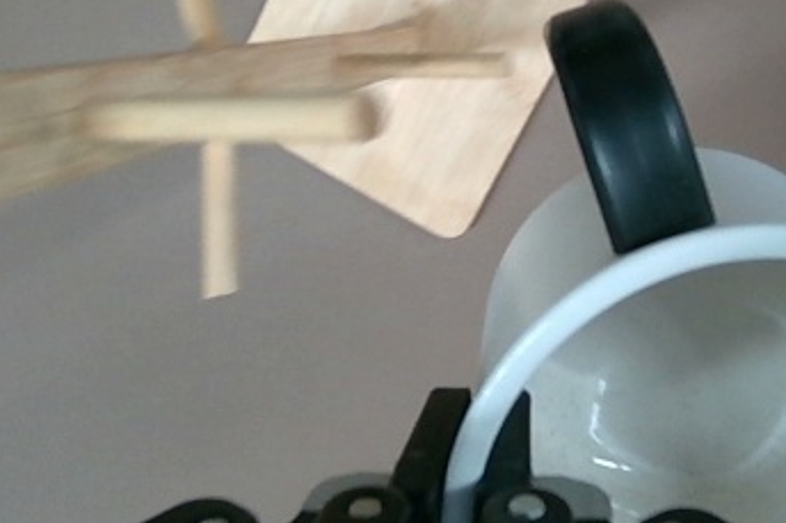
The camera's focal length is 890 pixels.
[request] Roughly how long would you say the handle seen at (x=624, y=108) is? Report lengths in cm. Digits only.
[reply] 3.8
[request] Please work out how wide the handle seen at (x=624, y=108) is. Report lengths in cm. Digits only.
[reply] 1.6
